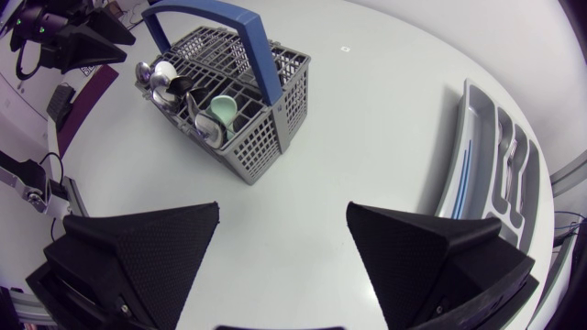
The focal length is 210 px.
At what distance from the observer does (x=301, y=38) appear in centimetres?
42.0

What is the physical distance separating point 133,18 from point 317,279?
132.1 centimetres

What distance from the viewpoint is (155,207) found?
0.286 m

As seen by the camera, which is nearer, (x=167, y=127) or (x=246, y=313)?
(x=246, y=313)

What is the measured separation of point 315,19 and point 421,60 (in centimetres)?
28.2

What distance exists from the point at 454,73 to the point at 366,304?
1.698 ft

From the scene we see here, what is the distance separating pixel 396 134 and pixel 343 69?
162 millimetres

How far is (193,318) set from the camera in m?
0.210

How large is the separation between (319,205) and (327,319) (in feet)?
0.523

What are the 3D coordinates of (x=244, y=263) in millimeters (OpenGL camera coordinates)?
(-53, -144, -244)

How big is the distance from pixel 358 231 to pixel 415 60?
0.462 metres

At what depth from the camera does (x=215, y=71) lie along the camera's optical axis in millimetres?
222

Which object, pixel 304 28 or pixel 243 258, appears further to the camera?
pixel 304 28

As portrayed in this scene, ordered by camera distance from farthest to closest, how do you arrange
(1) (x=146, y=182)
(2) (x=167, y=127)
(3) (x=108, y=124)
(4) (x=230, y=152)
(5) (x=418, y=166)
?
(3) (x=108, y=124) → (2) (x=167, y=127) → (1) (x=146, y=182) → (5) (x=418, y=166) → (4) (x=230, y=152)

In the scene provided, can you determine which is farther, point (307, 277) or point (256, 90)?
point (307, 277)

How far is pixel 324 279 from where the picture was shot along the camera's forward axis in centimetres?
22.8

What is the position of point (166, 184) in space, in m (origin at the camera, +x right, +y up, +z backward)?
(-0.195, -0.050, -0.301)

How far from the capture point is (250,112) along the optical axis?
0.204 metres

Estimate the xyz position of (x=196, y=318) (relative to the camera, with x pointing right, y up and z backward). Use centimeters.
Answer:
(-12.7, -23.6, -21.0)

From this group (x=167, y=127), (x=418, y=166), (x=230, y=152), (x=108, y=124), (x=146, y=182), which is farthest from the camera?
(x=108, y=124)

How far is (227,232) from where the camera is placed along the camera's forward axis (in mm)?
264

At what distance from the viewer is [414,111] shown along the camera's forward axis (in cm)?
31.6

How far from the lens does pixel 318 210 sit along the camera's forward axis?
10.48 inches
